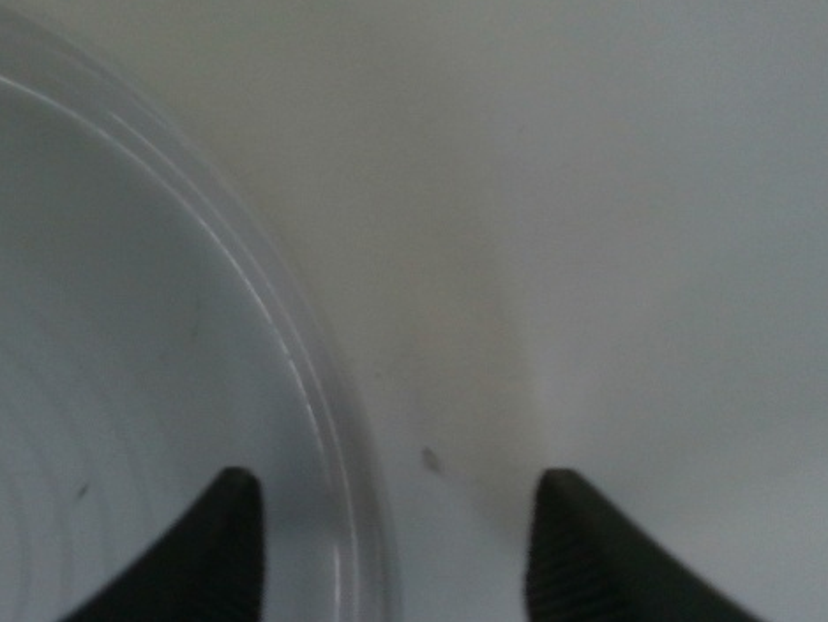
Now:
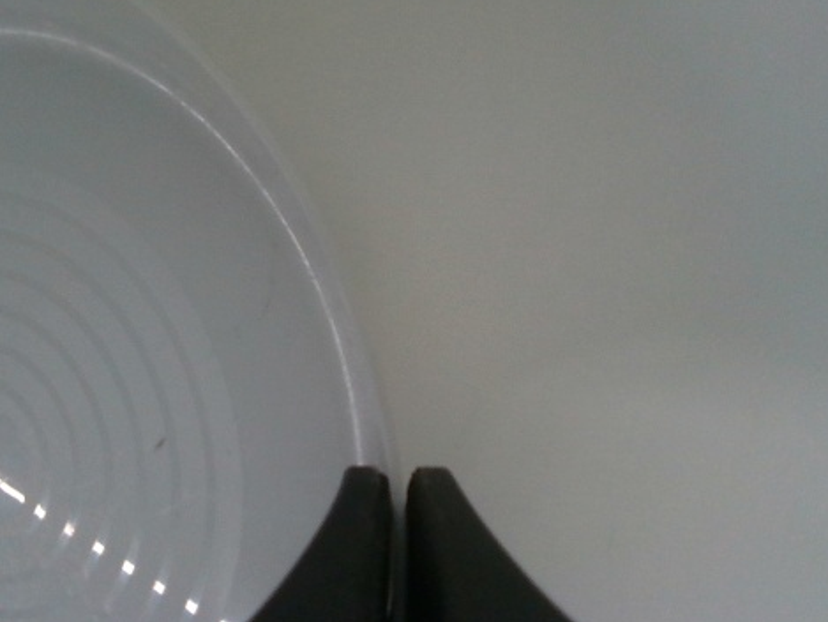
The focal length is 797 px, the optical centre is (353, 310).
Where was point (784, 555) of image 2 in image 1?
out of view
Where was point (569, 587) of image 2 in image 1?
out of view
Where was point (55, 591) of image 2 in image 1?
out of view
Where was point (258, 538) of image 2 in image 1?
out of view
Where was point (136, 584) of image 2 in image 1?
out of view
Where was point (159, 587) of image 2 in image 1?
out of view
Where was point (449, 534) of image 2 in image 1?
on the gripper
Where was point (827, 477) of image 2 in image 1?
out of view
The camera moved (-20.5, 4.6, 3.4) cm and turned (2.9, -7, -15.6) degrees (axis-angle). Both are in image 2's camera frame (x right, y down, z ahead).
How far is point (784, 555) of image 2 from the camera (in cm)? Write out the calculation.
In image 1: out of view, so can't triangulate
Depth by eye ≈ 13.8 cm
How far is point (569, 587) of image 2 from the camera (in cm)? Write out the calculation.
In image 1: out of view, so can't triangulate
Depth by eye ≈ 14.8 cm
